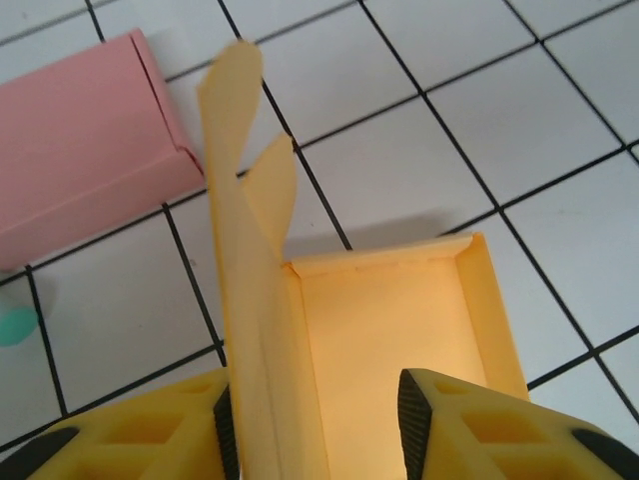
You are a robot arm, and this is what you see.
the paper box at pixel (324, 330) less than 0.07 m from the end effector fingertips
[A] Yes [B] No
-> [B] No
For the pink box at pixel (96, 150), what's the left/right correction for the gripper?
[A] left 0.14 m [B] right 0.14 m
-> [A] left 0.14 m
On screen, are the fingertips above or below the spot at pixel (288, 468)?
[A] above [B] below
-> [A] above
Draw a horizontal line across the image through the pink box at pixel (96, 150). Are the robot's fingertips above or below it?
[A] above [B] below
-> [B] below
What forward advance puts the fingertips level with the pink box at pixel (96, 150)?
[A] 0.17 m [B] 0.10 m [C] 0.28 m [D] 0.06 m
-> [A] 0.17 m
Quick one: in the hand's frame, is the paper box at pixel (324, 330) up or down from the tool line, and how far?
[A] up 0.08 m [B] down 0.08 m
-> [B] down 0.08 m
